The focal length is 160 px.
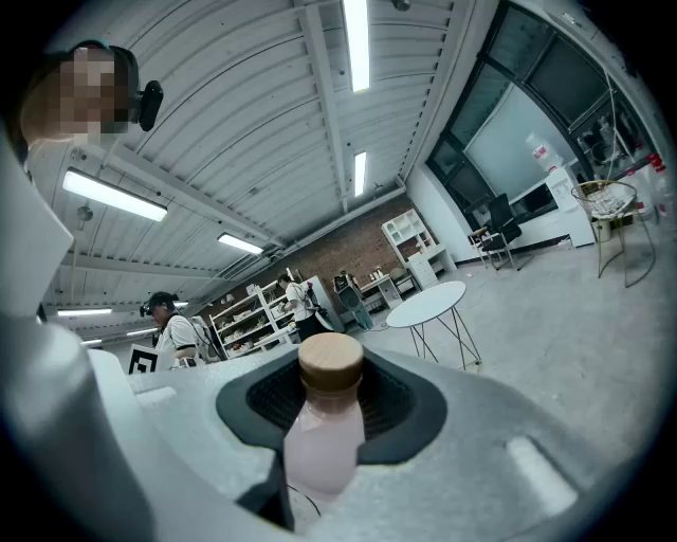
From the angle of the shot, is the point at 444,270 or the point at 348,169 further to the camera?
the point at 444,270

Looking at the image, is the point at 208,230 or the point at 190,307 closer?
the point at 208,230

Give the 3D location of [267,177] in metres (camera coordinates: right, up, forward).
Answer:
(-1.013, 1.336, 2.078)

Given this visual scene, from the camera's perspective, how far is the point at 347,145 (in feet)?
7.279

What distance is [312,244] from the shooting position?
14.442 ft

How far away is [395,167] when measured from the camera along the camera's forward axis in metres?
3.449

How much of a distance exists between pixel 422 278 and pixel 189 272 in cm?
530.4

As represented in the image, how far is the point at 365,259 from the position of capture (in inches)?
165.50

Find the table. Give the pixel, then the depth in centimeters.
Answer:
(425,304), 81.5 centimeters

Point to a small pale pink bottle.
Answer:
[323, 429]

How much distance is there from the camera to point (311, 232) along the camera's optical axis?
14.906ft

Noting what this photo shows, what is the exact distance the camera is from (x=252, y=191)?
2.163 metres

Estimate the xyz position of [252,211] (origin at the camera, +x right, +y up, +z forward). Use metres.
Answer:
(-1.489, 1.010, 2.586)

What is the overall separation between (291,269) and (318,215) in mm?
1665

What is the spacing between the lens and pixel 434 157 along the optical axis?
2.865 meters

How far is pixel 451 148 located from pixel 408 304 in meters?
3.460

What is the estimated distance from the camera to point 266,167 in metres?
1.915

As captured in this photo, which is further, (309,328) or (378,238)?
(378,238)

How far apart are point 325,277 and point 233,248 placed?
238.9cm
